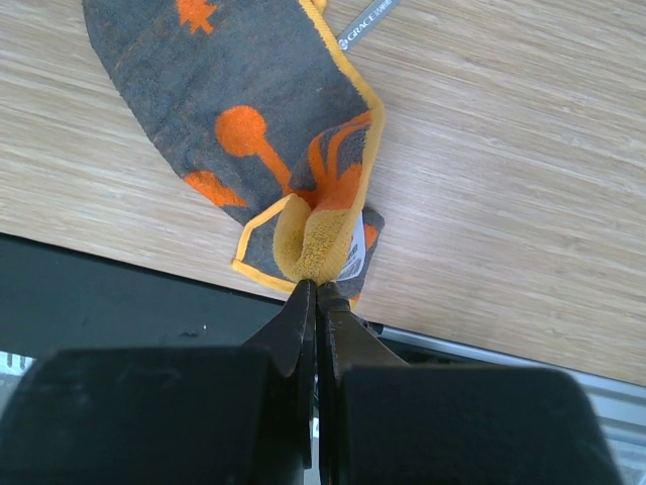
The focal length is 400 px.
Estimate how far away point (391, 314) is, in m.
0.347
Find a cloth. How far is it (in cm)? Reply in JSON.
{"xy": [243, 90], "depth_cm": 29.2}
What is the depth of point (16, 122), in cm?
29.6
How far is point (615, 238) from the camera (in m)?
0.331
